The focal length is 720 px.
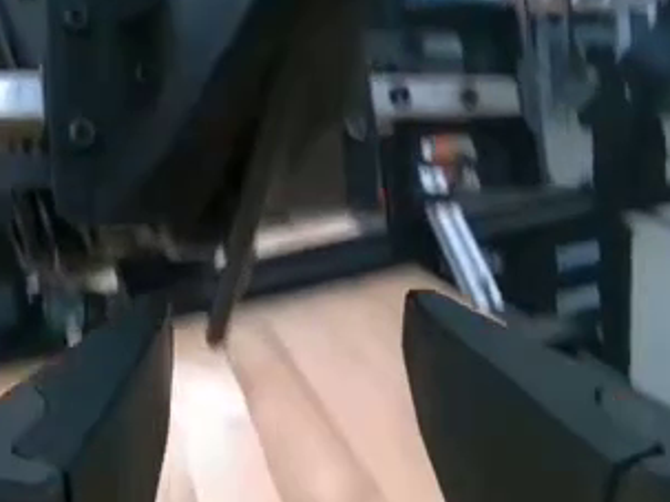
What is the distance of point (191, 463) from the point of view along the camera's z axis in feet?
1.37

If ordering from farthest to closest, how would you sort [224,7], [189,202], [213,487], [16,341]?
[16,341] → [213,487] → [189,202] → [224,7]

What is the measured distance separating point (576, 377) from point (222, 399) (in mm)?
428

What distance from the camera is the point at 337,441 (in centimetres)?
42.9

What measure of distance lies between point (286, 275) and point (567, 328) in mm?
238

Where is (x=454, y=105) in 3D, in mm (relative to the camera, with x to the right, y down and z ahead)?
(31, -39, 193)

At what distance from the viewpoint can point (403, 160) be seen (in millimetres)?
203

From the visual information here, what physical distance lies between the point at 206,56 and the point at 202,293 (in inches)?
20.32

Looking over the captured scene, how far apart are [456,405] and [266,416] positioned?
384 millimetres

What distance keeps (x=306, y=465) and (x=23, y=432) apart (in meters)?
0.36

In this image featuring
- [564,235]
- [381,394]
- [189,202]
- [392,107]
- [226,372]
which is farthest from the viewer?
[564,235]

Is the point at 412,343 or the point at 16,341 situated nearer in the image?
the point at 412,343

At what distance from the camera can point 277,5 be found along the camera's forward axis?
0.10 meters

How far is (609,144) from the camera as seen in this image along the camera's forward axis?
2.368ft

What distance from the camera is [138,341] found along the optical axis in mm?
85

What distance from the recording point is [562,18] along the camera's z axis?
4.46 meters

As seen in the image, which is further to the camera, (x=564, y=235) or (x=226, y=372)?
(x=564, y=235)

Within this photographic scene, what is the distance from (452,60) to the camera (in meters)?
0.20

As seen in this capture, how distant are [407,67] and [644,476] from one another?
0.489 ft

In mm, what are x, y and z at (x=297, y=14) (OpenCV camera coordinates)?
(-5, -34, 100)

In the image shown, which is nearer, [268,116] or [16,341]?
[268,116]

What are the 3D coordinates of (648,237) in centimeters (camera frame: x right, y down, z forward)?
(119.8, -5.8, 297.3)

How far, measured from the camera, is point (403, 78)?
0.19m
